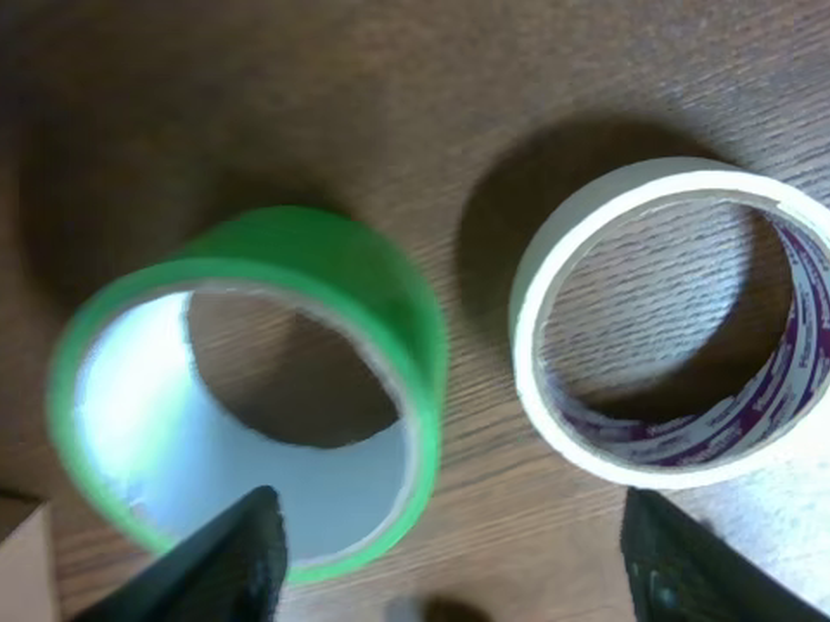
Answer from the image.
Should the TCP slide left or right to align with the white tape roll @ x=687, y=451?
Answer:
right
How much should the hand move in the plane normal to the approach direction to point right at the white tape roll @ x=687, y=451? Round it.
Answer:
7 cm to the right; 4 cm down
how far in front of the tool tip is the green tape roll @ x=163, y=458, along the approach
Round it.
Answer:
5 cm
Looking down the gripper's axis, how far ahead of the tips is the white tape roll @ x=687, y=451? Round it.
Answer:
6 cm
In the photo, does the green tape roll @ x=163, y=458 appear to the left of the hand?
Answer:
yes
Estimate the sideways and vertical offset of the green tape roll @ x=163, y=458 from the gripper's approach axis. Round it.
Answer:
8 cm to the left; 3 cm down
